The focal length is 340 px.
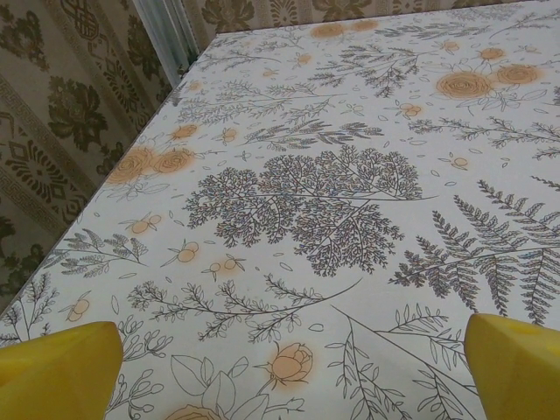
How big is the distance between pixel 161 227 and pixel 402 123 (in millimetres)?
189

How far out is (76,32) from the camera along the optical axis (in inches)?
12.77

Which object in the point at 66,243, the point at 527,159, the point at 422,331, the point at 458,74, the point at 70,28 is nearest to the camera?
the point at 422,331

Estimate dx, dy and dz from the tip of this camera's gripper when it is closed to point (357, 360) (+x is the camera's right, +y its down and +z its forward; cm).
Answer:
(3.1, 3.2, 5.8)

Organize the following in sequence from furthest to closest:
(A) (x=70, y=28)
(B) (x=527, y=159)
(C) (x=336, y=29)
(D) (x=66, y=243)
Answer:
(C) (x=336, y=29) > (A) (x=70, y=28) > (D) (x=66, y=243) > (B) (x=527, y=159)

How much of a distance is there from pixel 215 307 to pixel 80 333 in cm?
10.2

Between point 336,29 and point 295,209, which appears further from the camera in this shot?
point 336,29

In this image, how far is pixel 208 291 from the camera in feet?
0.620

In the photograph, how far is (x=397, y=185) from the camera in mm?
215

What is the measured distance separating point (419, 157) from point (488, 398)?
0.170 m

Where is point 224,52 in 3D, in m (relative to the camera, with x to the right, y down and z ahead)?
(-0.069, -0.188, 0.402)

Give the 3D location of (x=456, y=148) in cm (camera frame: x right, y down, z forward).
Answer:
(11.6, -4.2, 22.7)

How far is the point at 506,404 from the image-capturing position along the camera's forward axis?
3.01 inches

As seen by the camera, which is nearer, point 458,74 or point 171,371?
point 171,371

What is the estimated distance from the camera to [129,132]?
39.6 cm

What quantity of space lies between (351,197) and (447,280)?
75 mm

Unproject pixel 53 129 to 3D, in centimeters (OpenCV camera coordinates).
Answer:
(-20.9, -7.4, 30.7)

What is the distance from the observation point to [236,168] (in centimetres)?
25.5

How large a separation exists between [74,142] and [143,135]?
7.6 centimetres

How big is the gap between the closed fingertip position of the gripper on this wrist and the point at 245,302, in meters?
0.091

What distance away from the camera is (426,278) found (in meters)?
0.170

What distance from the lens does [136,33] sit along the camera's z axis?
39.9 centimetres

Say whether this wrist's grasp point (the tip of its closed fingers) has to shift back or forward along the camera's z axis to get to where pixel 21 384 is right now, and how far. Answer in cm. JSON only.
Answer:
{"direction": "back", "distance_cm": 3.0}

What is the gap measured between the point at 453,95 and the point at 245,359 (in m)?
0.244

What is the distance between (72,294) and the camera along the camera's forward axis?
8.09 inches

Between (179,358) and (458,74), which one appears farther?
(458,74)

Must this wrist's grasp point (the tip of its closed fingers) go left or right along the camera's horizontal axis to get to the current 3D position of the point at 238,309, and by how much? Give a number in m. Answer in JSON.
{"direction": "left", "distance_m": 0.025}
